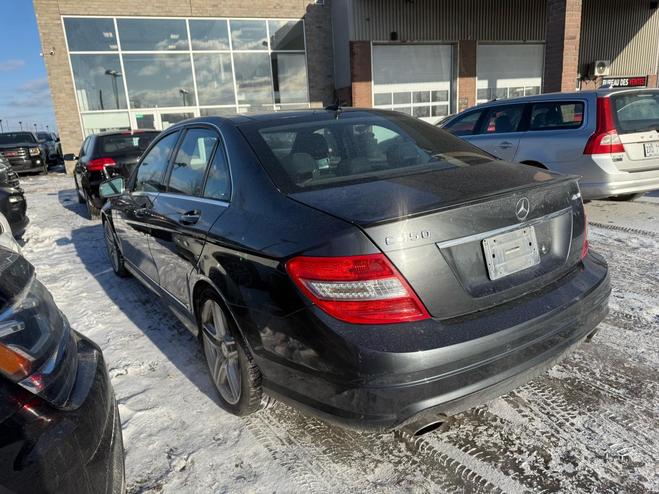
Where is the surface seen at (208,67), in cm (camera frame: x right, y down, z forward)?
(-449, -670, 1723)

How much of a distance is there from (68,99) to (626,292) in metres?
17.9

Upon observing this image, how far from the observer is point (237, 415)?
8.20ft

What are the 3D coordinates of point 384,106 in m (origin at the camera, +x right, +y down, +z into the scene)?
(2.18, -5.59, 18.44)

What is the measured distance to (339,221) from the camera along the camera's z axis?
1.79m

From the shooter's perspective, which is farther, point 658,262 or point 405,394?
point 658,262

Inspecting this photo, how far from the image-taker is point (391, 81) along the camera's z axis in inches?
723

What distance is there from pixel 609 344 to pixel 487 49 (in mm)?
19295

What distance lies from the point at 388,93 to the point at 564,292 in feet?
57.4

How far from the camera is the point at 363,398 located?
1725mm

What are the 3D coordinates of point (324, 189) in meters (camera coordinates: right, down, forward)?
(-0.03, -0.27, 2.14)

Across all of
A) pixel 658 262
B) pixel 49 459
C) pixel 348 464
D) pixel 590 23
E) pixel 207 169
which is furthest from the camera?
pixel 590 23

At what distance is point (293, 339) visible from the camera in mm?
1871

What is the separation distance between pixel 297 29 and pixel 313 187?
1794cm

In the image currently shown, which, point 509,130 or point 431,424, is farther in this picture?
point 509,130

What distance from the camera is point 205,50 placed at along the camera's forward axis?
55.9 feet

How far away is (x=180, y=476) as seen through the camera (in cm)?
212

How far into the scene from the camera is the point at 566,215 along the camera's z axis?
2238mm

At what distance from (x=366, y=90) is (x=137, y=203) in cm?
1539

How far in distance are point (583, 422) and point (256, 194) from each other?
197 centimetres

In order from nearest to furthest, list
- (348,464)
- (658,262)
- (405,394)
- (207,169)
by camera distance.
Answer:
(405,394), (348,464), (207,169), (658,262)

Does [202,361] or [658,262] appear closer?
[202,361]

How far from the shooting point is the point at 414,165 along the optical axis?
8.16 feet
